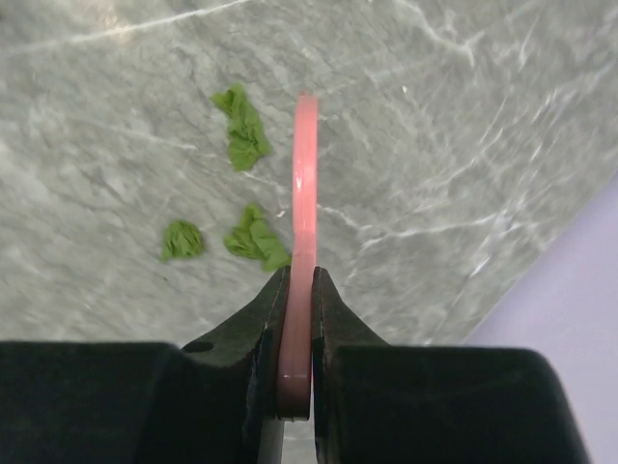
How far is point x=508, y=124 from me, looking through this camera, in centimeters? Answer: Depth: 38.4 cm.
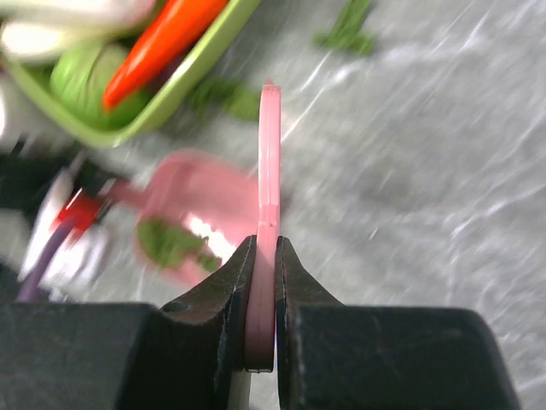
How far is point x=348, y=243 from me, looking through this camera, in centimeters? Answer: Depth: 39.6 cm.
